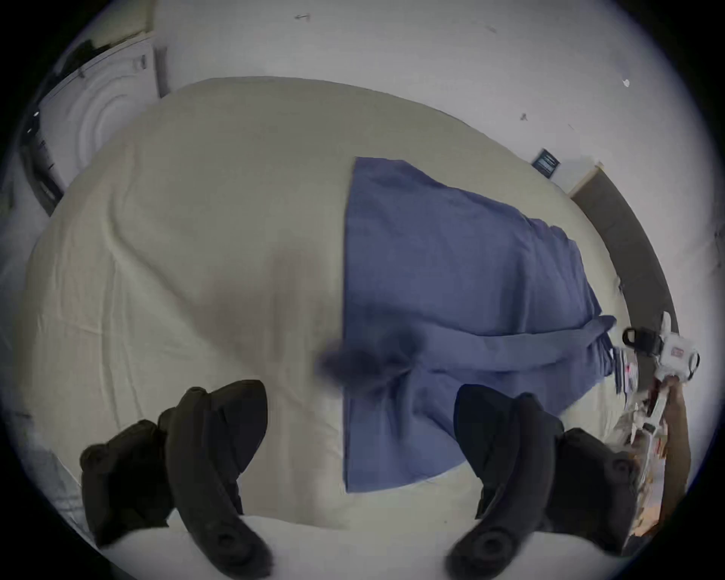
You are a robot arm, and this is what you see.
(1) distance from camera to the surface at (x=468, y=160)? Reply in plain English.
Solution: In this image, the depth of the surface at (x=468, y=160) is roughly 0.400 m.
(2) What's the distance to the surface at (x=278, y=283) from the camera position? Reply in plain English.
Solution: The z-distance from the camera to the surface at (x=278, y=283) is 0.172 m.
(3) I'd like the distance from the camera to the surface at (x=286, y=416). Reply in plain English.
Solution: The surface at (x=286, y=416) appears at a camera distance of 0.134 m.
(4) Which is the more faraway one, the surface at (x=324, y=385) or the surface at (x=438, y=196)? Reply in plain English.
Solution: Of the surface at (x=324, y=385) and the surface at (x=438, y=196), the one sitting further away is the surface at (x=438, y=196).
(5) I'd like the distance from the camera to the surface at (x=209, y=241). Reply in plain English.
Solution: The z-distance from the camera to the surface at (x=209, y=241) is 0.169 m.
